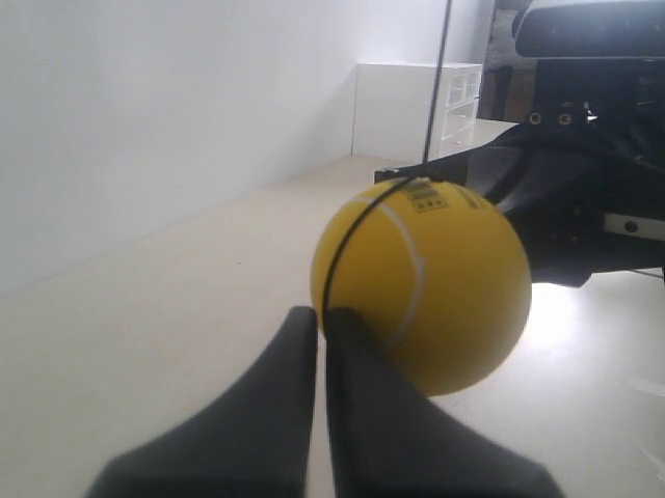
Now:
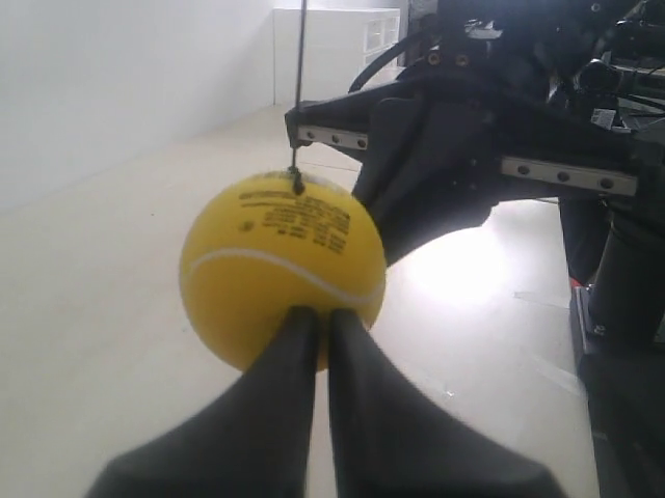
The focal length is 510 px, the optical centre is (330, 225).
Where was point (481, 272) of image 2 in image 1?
[585, 353]
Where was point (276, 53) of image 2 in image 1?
[357, 105]
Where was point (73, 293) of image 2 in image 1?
[163, 344]
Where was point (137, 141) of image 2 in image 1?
[224, 189]
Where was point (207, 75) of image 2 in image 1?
[292, 127]
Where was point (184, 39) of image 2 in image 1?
[274, 94]
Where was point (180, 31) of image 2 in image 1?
[271, 86]
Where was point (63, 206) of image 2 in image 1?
[155, 252]
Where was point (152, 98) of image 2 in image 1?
[240, 148]
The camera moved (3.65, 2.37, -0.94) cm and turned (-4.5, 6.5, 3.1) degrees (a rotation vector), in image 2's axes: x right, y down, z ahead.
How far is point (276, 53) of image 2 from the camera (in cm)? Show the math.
In image 1: (357, 105)
Lens distortion: small
Without the rotation = (357, 105) rotated by (4.5, -6.5, -3.1) degrees = (291, 62)
Parallax in x = 291 - 276 = 15 px
Pixels from centre = 291 - 330 = -39 px
Depth = (focal length * move right - pixels from centre * move ahead) / parallax = (510 * 3.65 - (-39) * (-0.94)) / 15 = (1861.5 - 36.66) / 15 = 1824.84 / 15 = 121.7 cm
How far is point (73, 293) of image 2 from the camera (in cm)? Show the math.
In image 1: (163, 344)
Lens distortion: small
Without the rotation = (163, 344) rotated by (4.5, -6.5, -3.1) degrees = (105, 317)
Parallax in x = 105 - 73 = 32 px
Pixels from centre = 105 - 330 = -225 px
Depth = (focal length * move right - pixels from centre * move ahead) / parallax = (510 * 3.65 - (-225) * (-0.94)) / 32 = (1861.5 - 211.5) / 32 = 1650 / 32 = 51.6 cm
